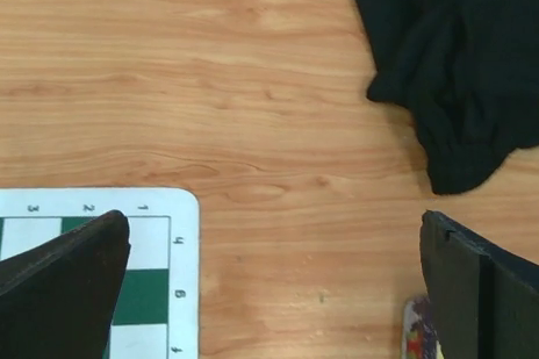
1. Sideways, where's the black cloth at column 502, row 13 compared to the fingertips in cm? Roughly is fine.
15 to the right
